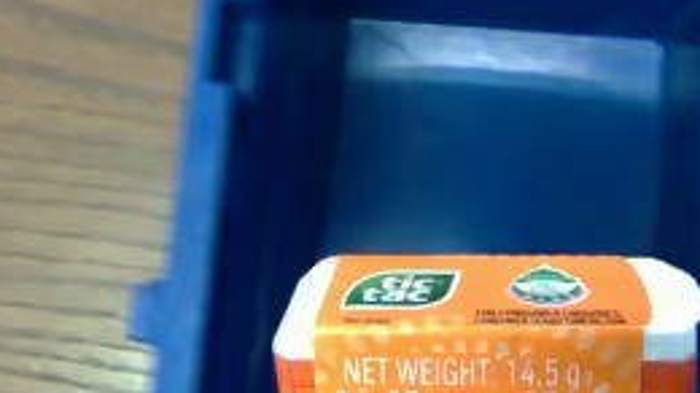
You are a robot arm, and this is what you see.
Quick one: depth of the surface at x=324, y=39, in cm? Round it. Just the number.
20
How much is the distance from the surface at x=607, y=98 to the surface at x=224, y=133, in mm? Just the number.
108
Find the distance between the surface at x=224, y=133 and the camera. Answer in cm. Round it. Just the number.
14
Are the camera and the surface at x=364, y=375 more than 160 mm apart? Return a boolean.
False
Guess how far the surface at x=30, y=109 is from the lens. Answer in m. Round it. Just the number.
0.24
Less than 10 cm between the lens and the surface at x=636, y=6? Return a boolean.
False
